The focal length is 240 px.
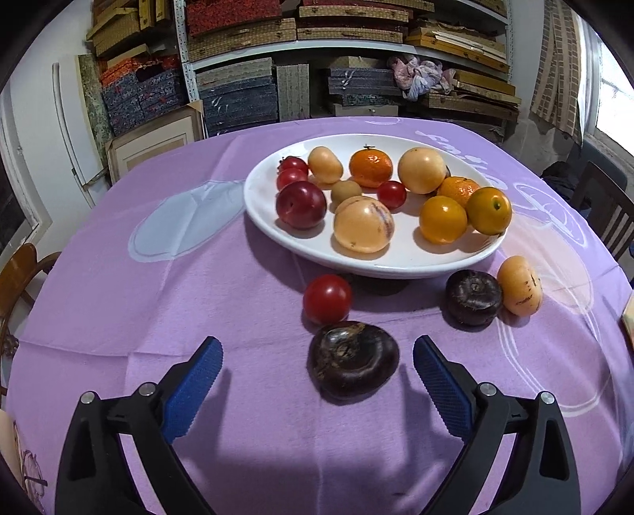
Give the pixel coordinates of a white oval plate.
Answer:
[270, 222]

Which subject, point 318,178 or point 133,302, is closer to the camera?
point 133,302

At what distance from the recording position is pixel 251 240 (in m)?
0.215

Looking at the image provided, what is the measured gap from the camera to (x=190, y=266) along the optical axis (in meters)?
0.199

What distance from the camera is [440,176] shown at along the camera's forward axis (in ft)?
0.610

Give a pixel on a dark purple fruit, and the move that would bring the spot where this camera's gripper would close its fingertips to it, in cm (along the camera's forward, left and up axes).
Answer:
(354,359), offset (-1.9, -1.7, -0.8)

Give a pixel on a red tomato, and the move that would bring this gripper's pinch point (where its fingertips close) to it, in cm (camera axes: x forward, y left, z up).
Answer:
(327, 299), offset (0.6, -0.5, 1.8)

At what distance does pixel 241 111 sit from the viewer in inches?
40.63

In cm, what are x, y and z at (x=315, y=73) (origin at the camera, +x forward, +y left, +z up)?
(106.3, 1.8, 112.5)

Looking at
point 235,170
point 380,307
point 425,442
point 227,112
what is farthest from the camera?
point 227,112

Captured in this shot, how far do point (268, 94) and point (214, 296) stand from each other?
1246mm

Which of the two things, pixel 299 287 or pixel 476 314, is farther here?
pixel 299 287

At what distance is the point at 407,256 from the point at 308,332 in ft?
0.308

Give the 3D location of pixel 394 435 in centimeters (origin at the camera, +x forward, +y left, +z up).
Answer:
(10.3, -4.0, -8.7)

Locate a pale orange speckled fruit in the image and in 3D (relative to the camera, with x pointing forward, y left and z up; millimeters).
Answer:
[519, 290], at (123, -136, -14)

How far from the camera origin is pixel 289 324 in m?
0.156

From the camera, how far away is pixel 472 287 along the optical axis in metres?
0.139

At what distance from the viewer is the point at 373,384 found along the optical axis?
10.8 cm

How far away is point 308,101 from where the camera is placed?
1063mm

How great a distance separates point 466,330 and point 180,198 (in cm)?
36.2

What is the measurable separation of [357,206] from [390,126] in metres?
0.442
